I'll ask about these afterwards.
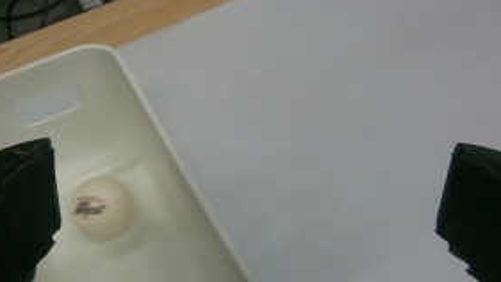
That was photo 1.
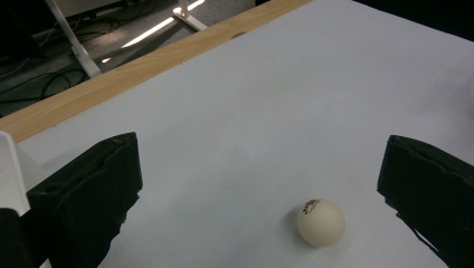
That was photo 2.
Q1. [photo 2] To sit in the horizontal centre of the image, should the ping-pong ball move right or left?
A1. left

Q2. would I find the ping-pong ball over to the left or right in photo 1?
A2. left

